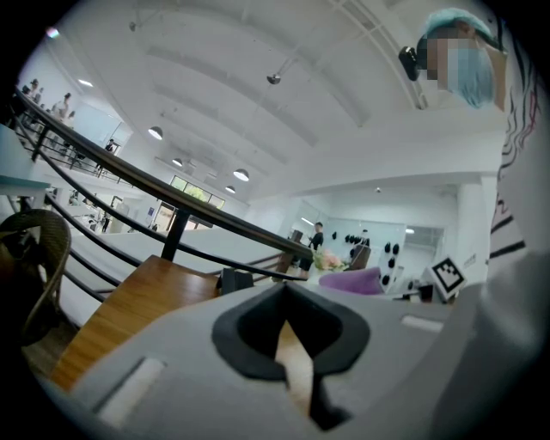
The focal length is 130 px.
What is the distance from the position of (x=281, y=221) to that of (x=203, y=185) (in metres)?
4.839

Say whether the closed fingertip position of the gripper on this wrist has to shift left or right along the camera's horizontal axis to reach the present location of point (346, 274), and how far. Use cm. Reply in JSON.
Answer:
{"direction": "right", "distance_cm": 11.7}

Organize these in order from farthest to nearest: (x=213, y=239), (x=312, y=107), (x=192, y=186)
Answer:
(x=192, y=186)
(x=312, y=107)
(x=213, y=239)

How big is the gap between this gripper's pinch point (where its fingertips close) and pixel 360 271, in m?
0.175

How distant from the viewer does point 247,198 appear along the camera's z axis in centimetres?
668.0

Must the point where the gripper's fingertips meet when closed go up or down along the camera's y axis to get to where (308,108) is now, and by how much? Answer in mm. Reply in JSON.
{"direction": "up", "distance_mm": 2985}

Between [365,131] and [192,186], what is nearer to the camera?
[365,131]

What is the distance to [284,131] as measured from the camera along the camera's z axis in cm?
375.7

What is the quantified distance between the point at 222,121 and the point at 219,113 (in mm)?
330

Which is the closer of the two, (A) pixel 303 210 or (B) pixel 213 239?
(B) pixel 213 239

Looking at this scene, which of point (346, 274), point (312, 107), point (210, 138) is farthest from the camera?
point (210, 138)

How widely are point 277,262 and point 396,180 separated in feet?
9.083

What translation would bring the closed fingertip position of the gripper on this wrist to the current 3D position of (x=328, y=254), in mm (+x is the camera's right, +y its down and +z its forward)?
(309, 178, 696)

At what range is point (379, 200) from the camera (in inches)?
151.53

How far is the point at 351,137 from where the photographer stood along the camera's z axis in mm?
2581

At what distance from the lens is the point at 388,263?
302.3 cm

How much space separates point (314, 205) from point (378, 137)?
345.8cm

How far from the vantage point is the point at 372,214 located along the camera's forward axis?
3922mm

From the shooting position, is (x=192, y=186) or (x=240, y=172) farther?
(x=192, y=186)

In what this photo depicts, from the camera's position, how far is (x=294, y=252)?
952 mm

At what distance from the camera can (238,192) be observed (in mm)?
6647

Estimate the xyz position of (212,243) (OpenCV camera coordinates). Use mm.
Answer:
(-1179, 423, 2101)

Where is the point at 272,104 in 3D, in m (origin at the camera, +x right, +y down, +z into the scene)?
(-0.208, -3.271, 2.970)

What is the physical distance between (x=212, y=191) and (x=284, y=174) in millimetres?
4092

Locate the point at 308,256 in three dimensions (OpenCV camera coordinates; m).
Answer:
(0.229, 0.305, 1.033)

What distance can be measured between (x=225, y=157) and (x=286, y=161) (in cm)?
280.0

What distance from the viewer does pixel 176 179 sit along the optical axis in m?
5.335
